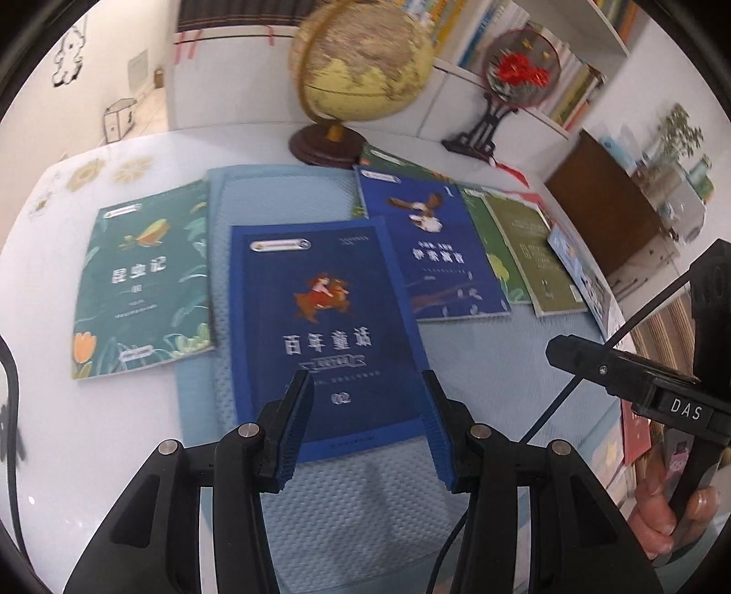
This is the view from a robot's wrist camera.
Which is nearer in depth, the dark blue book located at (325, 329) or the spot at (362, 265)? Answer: Closer: the dark blue book located at (325, 329)
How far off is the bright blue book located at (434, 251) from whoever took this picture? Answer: Roughly 31.7 cm from the viewpoint.
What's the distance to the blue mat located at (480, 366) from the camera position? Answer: It's roughly 26.9 cm from the lens.
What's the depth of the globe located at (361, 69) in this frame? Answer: I'd say 22.0 cm.
